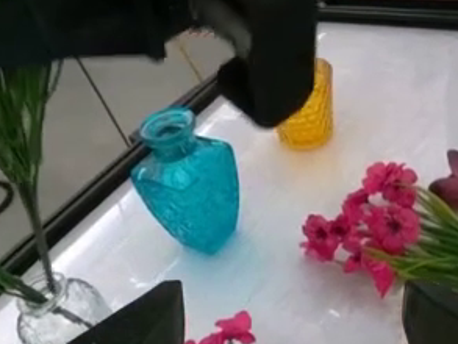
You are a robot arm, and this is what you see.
Which way, left or right in the image, would the yellow vase @ x=307, y=129 be shoved if the turquoise vase @ x=185, y=180 were pushed straight into it?
(1) left (2) right
2
Of the yellow vase @ x=307, y=129 or the turquoise vase @ x=185, y=180, which would a left-moving sweep hit last?
(1) the turquoise vase (2) the yellow vase
1
